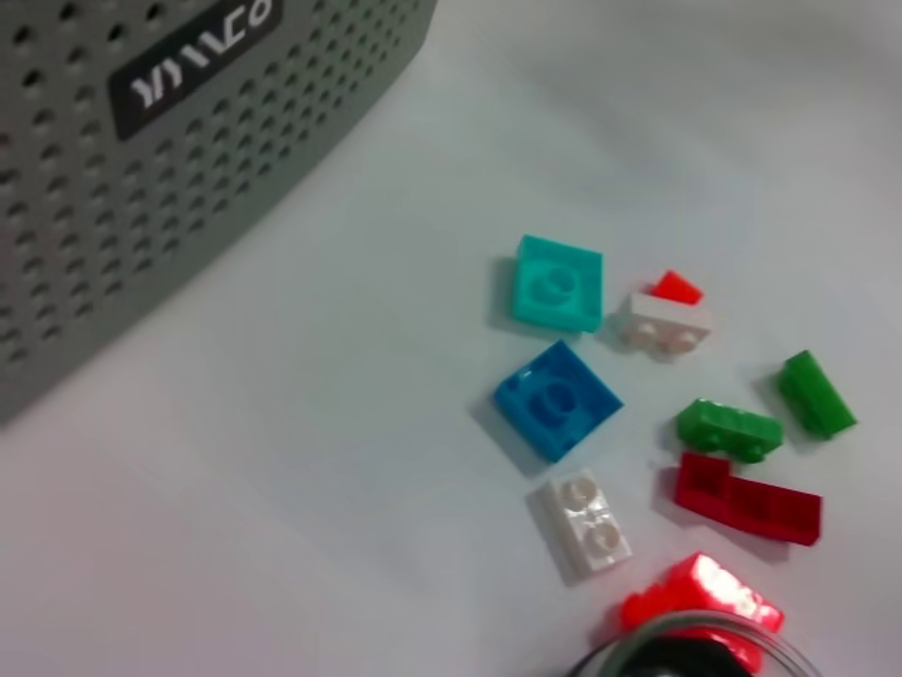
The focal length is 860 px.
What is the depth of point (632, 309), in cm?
31.4
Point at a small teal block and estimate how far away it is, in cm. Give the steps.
Pixel: (558, 275)
Endpoints: (516, 279), (600, 289)
Apparent span = sqrt((600 - 516)^2 + (289 - 279)^2) = 85 px
Actual span ≈ 3.3 cm
Depth = focal length * actual span / apparent span = 860 * 3.3 / 85 = 33.4 cm
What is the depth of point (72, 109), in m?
0.177
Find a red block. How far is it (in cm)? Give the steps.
Pixel: (674, 288)
Endpoints: (658, 282), (702, 293)
Apparent span = sqrt((702 - 658)^2 + (293 - 282)^2) = 45 px
Actual span ≈ 1.7 cm
Depth = focal length * actual span / apparent span = 860 * 1.7 / 45 = 32.5 cm
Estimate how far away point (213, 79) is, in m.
0.214
